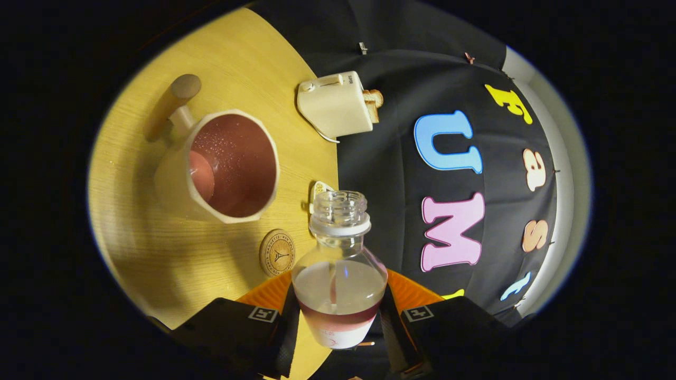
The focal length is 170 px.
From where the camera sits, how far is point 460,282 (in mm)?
552

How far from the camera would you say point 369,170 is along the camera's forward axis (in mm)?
669

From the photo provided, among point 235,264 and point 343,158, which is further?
point 343,158

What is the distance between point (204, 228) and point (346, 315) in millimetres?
166

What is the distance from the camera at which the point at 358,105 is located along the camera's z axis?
1.106ft

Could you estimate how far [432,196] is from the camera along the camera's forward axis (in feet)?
1.980

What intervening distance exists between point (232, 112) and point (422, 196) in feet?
2.150

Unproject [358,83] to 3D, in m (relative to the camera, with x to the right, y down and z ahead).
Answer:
(0.039, -0.306, 0.323)

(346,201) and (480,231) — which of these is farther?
(480,231)

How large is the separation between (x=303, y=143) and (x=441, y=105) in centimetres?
65.7

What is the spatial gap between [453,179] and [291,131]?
1.992 feet

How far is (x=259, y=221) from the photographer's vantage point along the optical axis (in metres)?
0.228

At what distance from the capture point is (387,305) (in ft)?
0.272

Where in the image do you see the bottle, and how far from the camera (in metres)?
(338, 248), 0.093 metres

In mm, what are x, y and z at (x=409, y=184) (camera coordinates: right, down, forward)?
(258, -55, 628)

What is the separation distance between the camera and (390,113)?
0.647 meters

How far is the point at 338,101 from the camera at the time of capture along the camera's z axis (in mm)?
323
